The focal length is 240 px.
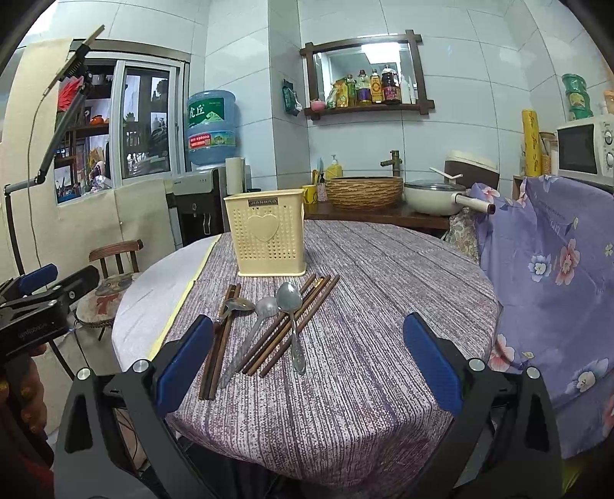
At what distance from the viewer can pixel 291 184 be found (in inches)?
49.54

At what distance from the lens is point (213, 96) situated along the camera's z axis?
89.1 cm

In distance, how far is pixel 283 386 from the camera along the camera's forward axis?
0.658ft

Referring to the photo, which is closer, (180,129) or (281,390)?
(281,390)

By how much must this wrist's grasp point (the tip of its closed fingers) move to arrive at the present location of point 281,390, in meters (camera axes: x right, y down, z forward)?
(-0.026, 0.099, 0.066)

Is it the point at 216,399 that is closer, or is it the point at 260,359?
the point at 216,399

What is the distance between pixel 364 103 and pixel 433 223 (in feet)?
2.550

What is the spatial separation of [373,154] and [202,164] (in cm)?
94.7

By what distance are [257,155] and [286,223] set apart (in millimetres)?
871

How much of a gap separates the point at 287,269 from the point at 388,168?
3.538ft

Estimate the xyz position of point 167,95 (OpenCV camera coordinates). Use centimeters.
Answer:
(-80.2, -87.5, 96.3)

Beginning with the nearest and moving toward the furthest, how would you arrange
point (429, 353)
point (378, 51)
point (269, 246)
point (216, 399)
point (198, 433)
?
point (429, 353), point (198, 433), point (216, 399), point (269, 246), point (378, 51)

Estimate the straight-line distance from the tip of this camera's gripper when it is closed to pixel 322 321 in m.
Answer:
0.185

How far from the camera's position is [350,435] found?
143 millimetres

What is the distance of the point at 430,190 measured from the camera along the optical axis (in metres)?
0.793

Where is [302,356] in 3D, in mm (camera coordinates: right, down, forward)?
(-5, 118, 240)

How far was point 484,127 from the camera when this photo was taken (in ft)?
3.014

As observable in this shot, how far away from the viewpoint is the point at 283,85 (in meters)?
1.063

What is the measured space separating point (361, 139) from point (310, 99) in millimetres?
412

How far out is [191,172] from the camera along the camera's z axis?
100.2cm

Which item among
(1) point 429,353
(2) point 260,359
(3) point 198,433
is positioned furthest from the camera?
(2) point 260,359

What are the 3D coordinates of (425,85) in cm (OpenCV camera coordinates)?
(67.4, -93.2, 98.5)

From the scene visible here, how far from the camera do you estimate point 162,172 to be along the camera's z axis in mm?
1057

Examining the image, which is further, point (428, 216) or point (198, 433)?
point (428, 216)

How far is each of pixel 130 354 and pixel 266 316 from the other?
20.3 cm

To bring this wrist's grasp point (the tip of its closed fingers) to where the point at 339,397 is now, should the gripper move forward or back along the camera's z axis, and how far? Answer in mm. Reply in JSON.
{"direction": "forward", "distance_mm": 54}

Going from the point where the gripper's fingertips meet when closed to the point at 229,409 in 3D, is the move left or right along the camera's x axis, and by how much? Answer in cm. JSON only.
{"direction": "left", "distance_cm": 7.2}
